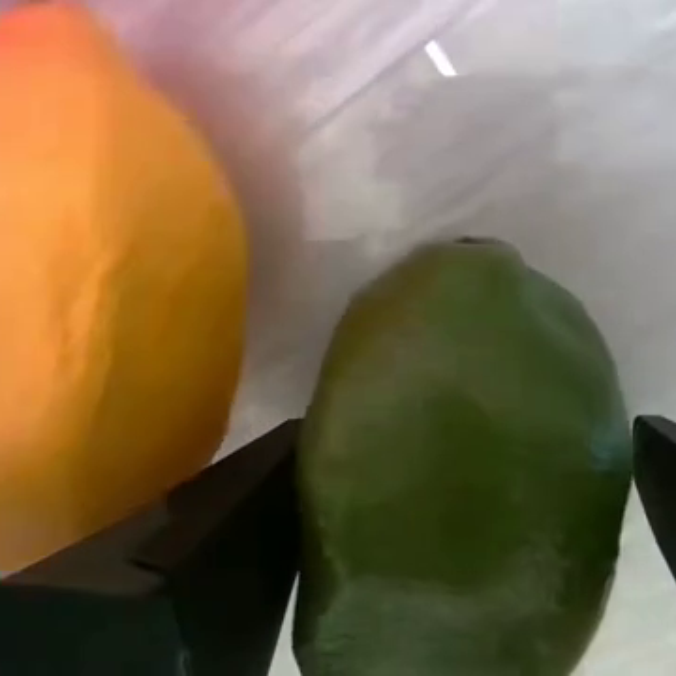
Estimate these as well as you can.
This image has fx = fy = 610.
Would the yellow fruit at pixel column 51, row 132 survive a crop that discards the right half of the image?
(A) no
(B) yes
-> B
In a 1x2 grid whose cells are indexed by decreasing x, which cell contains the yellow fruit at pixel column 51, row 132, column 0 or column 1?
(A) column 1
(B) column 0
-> A
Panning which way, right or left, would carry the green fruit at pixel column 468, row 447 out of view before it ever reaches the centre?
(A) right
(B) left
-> B
